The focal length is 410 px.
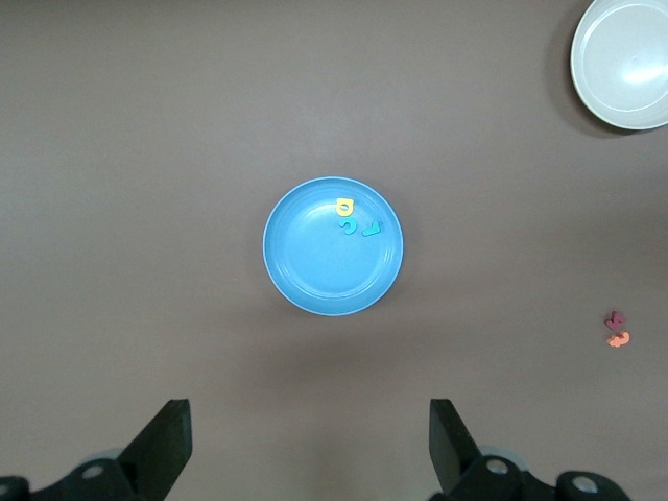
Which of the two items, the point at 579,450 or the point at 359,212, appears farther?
the point at 579,450

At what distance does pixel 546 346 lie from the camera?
61.5 centimetres

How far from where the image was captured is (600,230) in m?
0.59

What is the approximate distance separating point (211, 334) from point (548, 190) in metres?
0.54

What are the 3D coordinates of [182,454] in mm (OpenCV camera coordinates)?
(-55, 71, 143)

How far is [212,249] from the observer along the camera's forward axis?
59.5 cm

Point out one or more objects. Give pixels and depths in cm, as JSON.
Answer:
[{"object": "cream plate", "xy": [625, 62], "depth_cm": 55.5}]

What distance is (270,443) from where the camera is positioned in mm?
636

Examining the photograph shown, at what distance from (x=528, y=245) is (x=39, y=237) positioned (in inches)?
28.47

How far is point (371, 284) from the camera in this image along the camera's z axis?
0.59 meters

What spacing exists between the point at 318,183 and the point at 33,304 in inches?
18.43

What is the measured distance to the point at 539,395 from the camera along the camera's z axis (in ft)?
2.05

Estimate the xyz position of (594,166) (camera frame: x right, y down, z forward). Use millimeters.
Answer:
(373, -128, 581)

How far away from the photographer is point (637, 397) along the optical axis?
0.63m

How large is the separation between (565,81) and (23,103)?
2.510 ft

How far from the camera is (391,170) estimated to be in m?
0.58

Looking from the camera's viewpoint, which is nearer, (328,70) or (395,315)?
(328,70)

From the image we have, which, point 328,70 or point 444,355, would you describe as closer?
point 328,70
